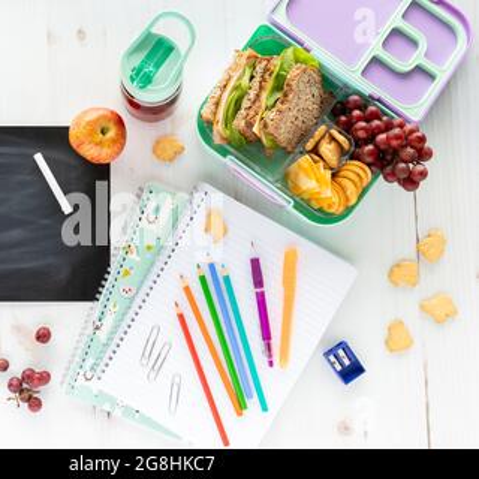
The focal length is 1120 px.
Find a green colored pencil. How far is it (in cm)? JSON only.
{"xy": [222, 339], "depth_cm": 127.0}
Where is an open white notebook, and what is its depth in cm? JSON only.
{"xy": [165, 328], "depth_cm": 127.5}
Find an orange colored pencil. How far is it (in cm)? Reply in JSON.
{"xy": [202, 376], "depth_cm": 127.1}
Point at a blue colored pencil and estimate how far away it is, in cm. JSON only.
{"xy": [244, 339], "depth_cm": 127.0}
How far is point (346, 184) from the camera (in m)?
1.171
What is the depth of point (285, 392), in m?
1.273
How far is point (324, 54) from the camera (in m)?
1.197
